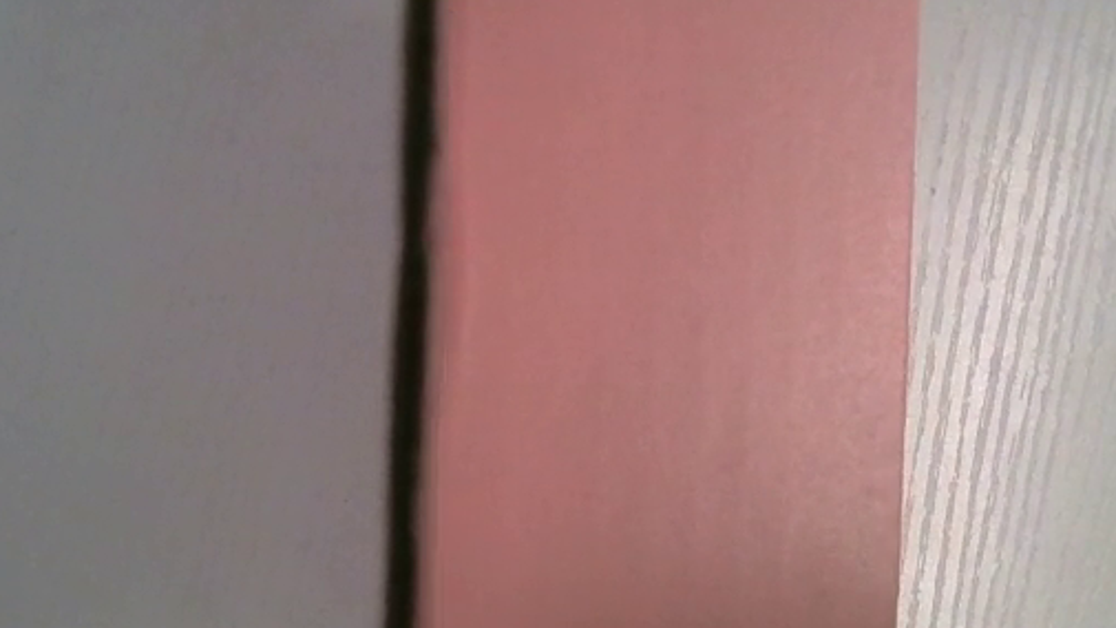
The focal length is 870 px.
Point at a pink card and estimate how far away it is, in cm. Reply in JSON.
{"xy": [672, 184], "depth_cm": 7.0}
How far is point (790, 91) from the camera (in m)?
0.072
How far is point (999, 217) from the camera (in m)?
0.175
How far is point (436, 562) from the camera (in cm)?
6.7
